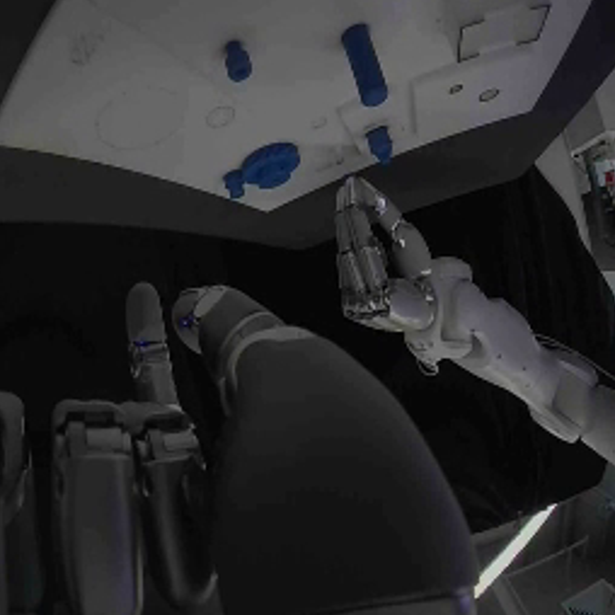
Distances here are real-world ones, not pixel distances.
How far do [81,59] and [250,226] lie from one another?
1.336 ft

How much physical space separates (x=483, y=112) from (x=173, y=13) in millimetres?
347

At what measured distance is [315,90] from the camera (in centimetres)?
23.8

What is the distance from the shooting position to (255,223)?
53.6cm

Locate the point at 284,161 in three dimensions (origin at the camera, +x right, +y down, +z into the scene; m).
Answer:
(-0.019, -0.117, 0.320)

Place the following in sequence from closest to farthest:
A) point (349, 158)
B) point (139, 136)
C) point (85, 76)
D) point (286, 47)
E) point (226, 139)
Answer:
point (85, 76), point (286, 47), point (139, 136), point (226, 139), point (349, 158)

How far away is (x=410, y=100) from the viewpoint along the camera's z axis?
0.954 ft

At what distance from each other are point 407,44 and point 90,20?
0.666 feet

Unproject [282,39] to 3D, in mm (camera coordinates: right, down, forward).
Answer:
(-7, -120, 164)

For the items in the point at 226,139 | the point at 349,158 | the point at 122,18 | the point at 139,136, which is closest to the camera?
the point at 122,18

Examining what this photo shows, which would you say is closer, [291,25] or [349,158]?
[291,25]

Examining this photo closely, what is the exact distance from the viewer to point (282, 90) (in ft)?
0.719

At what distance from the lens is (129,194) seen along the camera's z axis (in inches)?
11.06

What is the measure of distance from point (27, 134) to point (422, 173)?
0.553m

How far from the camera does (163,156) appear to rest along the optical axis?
0.249 meters

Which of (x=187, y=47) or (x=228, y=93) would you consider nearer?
(x=187, y=47)

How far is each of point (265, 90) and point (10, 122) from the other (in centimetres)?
16.3

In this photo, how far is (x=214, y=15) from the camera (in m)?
0.130

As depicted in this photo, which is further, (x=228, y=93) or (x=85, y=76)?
(x=228, y=93)

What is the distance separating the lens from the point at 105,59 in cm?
13.4

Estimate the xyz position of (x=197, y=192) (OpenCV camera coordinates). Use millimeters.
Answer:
(-118, -106, 345)

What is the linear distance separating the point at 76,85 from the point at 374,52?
0.547 feet

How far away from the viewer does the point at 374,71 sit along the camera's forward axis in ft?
0.563
